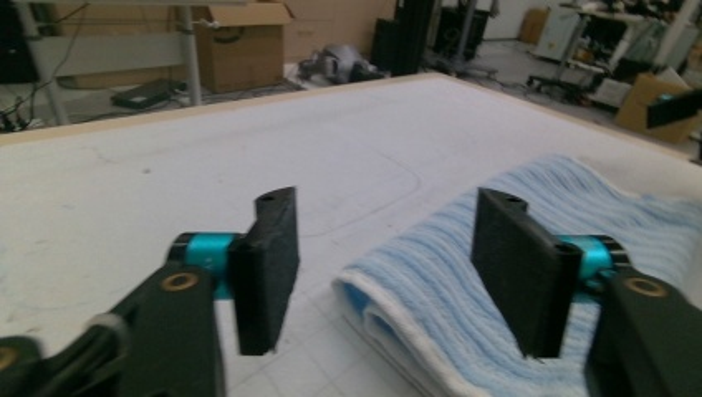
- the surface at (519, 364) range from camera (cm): 17
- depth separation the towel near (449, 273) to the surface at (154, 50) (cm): 148
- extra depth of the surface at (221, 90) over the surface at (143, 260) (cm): 207
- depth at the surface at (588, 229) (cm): 26
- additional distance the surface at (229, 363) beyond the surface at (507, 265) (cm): 7
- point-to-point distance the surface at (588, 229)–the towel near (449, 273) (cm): 14
